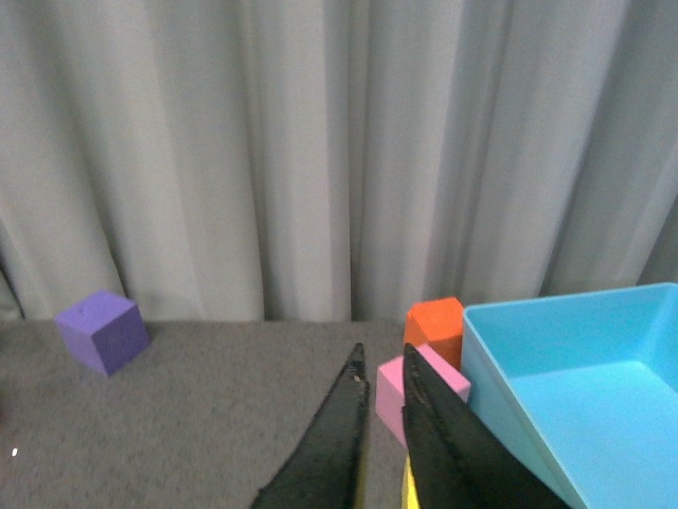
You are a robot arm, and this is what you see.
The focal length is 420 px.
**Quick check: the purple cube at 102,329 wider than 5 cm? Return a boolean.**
true

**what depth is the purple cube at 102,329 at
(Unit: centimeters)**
It's 43.6 cm away.

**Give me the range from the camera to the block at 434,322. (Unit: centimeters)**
It's about 43.9 cm away.

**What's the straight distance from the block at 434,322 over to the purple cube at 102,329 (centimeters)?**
Just about 34.6 cm.

